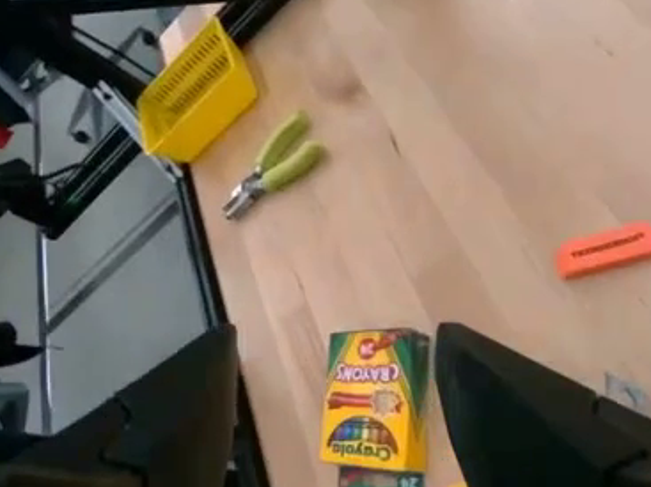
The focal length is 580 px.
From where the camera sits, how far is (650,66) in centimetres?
40.1

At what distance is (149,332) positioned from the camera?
2.048 m

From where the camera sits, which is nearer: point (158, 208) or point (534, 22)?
point (534, 22)

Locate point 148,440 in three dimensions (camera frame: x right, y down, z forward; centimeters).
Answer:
(-2.0, 2.2, 6.2)

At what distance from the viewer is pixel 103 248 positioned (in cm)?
244.6

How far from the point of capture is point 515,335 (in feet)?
1.286

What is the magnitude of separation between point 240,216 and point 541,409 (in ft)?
1.819

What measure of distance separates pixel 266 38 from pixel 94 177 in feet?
1.069

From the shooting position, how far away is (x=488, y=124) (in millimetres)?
462

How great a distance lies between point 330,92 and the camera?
0.590 metres

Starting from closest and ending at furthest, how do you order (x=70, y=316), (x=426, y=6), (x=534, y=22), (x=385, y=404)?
(x=385, y=404) < (x=534, y=22) < (x=426, y=6) < (x=70, y=316)

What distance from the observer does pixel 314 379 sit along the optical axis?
1.570ft

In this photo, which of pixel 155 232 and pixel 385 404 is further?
pixel 155 232

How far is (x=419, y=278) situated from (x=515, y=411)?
37.8cm

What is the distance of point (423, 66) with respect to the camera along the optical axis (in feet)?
1.724

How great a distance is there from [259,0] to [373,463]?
0.546m

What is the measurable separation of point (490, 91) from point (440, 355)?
40.9cm

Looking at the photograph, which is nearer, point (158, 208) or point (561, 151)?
point (561, 151)

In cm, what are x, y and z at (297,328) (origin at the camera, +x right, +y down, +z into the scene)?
(-2.6, 7.5, 50.9)

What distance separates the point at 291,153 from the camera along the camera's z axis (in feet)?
1.933

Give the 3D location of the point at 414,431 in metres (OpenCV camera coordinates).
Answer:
(0.059, 0.127, 0.391)

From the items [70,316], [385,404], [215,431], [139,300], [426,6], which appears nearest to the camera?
[215,431]

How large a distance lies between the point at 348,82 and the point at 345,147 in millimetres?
75
